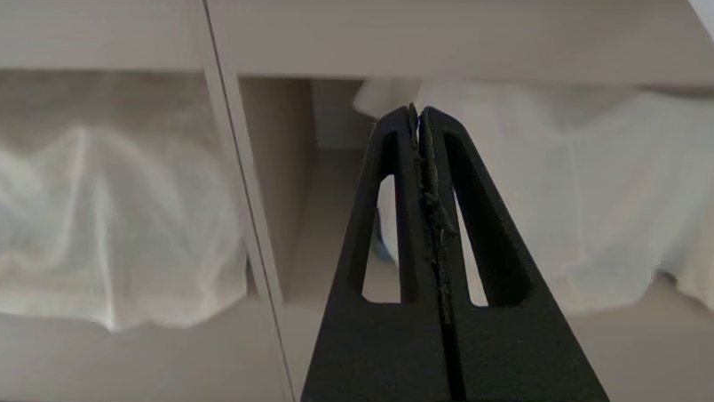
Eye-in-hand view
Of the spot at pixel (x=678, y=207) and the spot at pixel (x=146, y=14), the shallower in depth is the spot at pixel (x=146, y=14).
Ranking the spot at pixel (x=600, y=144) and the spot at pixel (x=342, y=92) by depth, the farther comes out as the spot at pixel (x=342, y=92).
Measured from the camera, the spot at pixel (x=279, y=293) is 809 millimeters away.
